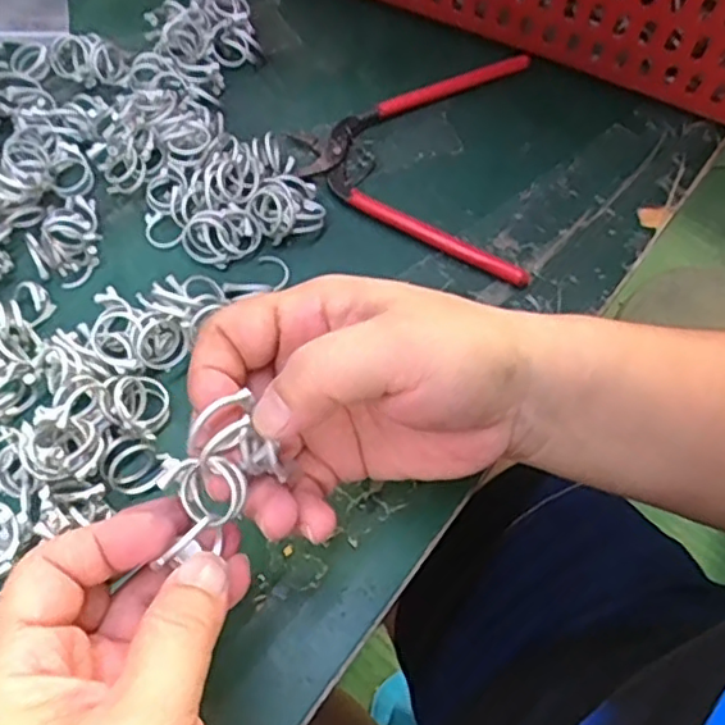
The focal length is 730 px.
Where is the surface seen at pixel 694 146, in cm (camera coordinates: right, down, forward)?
(18.5, -12.0, 40.8)

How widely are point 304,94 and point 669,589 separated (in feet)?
1.16

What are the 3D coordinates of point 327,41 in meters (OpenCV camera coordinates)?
(-0.021, -0.192, 0.439)

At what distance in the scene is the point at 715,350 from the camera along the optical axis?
0.27 meters

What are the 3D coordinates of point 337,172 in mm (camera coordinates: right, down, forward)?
(-13, -101, 389)

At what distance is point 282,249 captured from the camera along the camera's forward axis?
369 mm

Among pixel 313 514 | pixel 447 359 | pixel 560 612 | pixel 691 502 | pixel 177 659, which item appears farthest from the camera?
pixel 560 612

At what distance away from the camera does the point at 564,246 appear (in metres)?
0.38

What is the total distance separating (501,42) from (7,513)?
1.178ft

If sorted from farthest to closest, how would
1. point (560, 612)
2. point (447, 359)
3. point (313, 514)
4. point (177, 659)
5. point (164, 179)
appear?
point (560, 612) → point (164, 179) → point (313, 514) → point (447, 359) → point (177, 659)

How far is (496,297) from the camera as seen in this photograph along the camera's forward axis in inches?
14.34

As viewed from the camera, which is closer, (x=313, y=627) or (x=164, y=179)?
(x=313, y=627)

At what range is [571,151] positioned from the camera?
40.6 cm

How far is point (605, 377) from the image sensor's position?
247 millimetres

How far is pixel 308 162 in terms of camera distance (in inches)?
15.54

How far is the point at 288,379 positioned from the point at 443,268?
6.84 inches

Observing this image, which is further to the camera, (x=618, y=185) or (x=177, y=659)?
(x=618, y=185)

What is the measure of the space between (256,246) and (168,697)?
229 millimetres

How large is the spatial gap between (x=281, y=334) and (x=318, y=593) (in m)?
0.12

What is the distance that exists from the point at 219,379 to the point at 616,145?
11.22 inches

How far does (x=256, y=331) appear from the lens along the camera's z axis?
24.2 cm

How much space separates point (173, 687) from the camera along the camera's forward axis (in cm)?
18.8

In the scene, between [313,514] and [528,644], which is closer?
[313,514]
